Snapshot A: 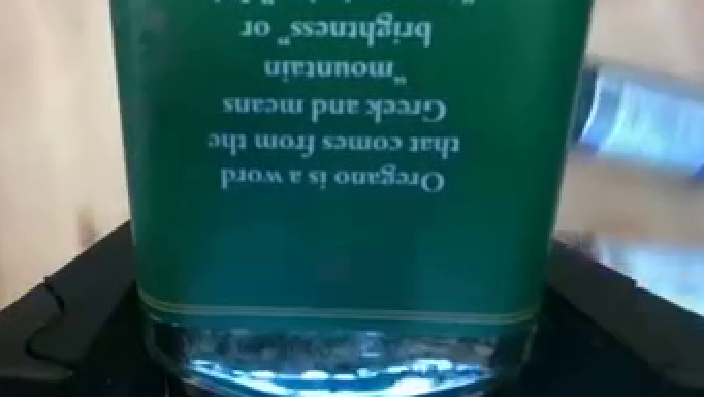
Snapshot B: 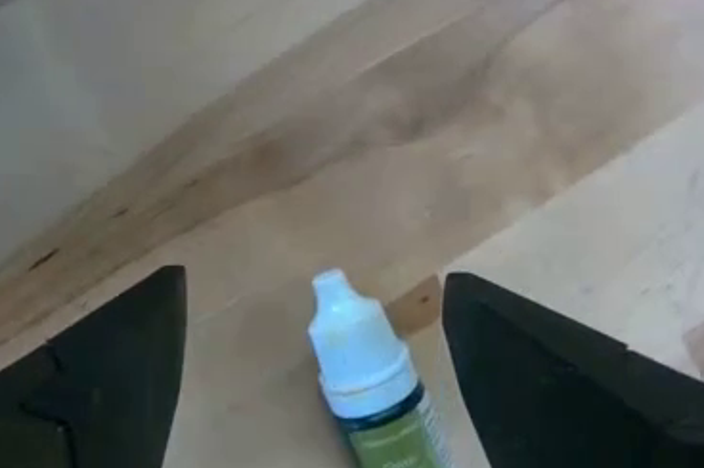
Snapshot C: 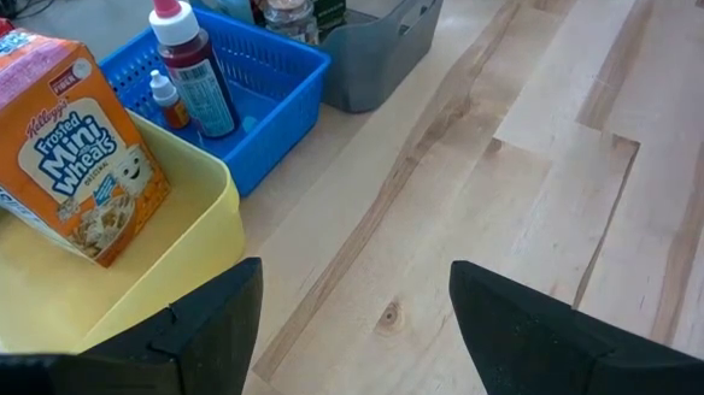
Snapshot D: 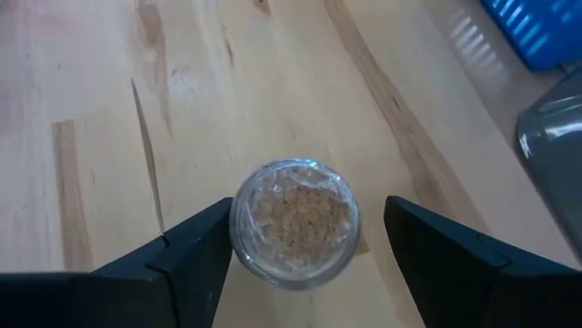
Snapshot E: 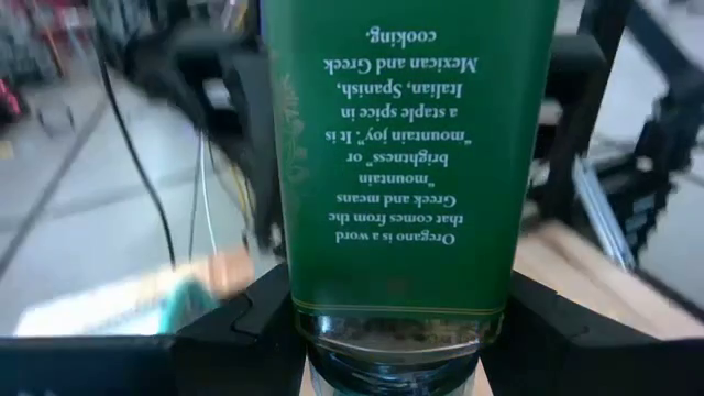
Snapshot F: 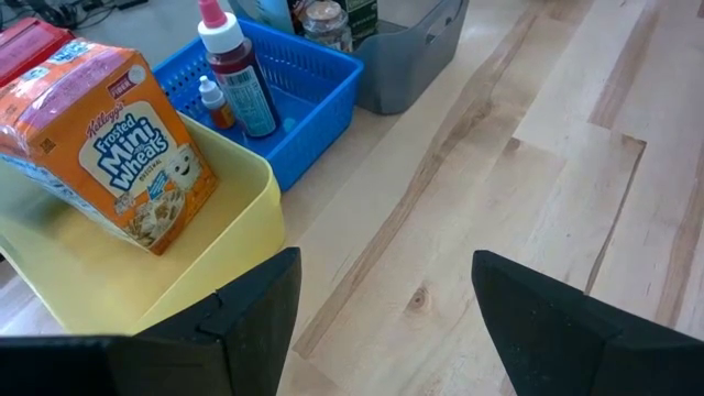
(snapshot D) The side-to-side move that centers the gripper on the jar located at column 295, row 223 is 0.9 centimetres left.
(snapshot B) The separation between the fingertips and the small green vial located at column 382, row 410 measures 2.4 centimetres.
